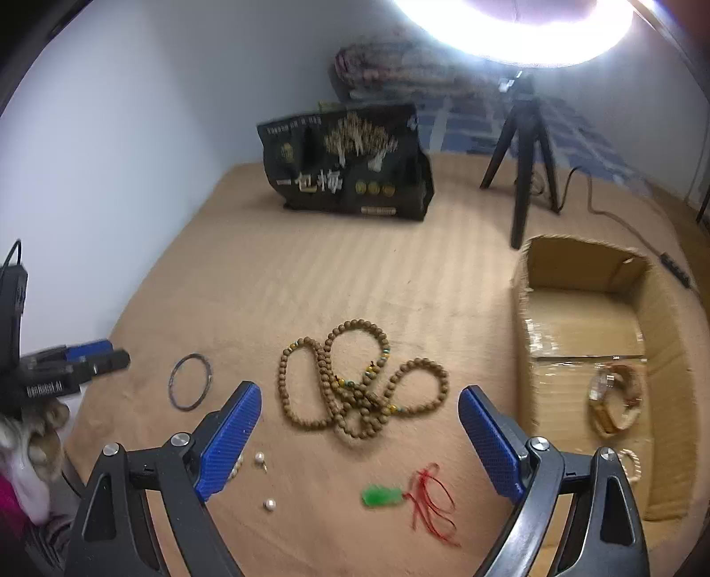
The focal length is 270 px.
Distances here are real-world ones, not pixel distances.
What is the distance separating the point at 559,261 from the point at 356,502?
26.8 centimetres

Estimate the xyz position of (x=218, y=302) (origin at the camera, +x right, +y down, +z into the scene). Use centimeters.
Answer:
(-17.8, -0.7, 32.0)

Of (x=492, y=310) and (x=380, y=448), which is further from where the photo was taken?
(x=492, y=310)

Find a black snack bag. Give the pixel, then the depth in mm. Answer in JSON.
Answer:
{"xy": [350, 164], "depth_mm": 307}

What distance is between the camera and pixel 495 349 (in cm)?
21.3

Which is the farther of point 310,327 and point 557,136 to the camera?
point 557,136

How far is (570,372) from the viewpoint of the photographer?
17.6cm

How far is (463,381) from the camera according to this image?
0.205m

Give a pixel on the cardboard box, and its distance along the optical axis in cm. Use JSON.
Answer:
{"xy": [523, 310], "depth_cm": 16.1}

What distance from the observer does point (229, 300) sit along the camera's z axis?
0.318 meters

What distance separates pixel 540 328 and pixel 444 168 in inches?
12.40

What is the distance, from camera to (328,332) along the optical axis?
10.29 inches

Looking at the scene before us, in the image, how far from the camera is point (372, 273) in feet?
0.958

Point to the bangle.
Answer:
(191, 381)

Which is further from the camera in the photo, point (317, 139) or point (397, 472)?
point (317, 139)

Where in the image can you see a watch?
(614, 401)

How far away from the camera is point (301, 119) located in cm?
28.3

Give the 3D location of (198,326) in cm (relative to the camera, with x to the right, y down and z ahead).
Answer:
(-20.3, 2.3, 30.6)

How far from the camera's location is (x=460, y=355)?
219 mm

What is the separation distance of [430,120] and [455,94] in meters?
0.360

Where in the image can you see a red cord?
(416, 497)

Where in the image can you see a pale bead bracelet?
(632, 464)

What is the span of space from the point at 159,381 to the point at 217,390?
0.361 feet
